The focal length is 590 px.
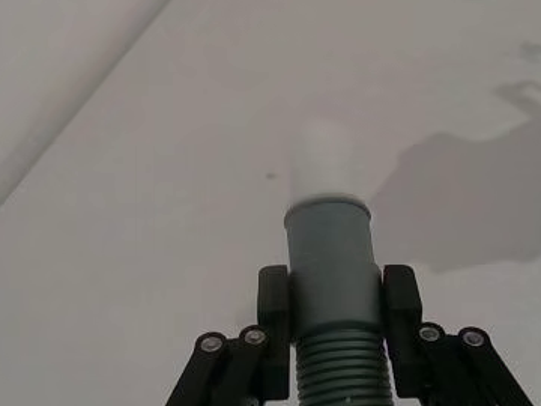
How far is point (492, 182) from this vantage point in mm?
294

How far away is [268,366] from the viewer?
0.464ft

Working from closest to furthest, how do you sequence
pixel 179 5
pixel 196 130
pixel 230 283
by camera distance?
pixel 230 283 → pixel 196 130 → pixel 179 5

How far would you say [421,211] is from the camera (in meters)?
0.286

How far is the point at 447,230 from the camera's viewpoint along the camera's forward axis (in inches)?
10.89

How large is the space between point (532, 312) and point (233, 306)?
12.9 cm

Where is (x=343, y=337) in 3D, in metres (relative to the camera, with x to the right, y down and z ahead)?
(0.018, 0.033, 0.143)

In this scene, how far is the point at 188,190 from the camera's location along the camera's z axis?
312 millimetres

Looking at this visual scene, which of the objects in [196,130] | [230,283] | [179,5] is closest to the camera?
[230,283]

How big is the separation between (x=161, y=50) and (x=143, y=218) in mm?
153

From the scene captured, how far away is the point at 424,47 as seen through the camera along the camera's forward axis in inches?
14.89

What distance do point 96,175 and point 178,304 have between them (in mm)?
102

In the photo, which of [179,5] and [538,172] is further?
[179,5]

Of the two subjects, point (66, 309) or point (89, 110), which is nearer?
point (66, 309)

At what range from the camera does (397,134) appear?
32.5 centimetres

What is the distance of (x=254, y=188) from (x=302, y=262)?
0.518 feet

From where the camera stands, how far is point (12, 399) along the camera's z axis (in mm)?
243

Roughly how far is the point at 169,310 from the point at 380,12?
263 mm

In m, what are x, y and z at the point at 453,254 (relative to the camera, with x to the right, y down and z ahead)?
(0.084, 0.024, 0.267)

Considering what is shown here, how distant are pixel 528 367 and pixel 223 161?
18.4 cm

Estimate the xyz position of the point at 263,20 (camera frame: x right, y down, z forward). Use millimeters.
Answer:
(-4, -128, 420)

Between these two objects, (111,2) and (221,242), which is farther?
(111,2)

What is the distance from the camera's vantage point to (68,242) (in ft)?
0.975
